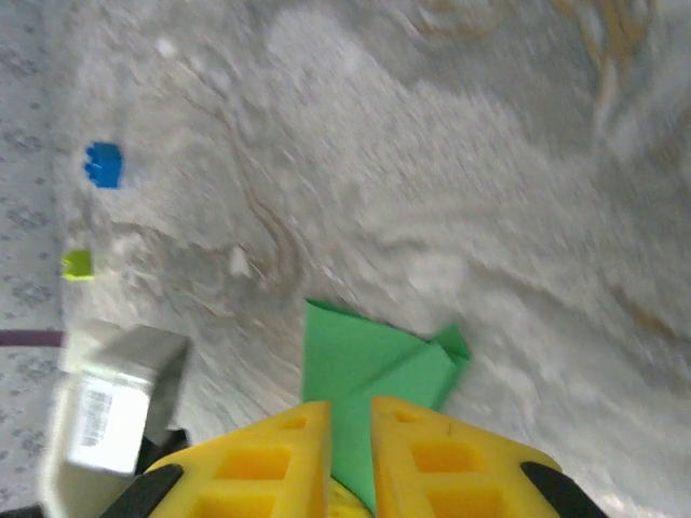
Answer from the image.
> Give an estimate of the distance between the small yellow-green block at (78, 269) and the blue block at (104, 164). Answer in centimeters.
~17 centimeters.
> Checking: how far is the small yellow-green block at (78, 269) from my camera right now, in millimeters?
~477 millimeters.
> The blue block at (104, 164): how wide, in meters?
~0.04 meters.
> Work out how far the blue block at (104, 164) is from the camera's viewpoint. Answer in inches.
~15 inches.
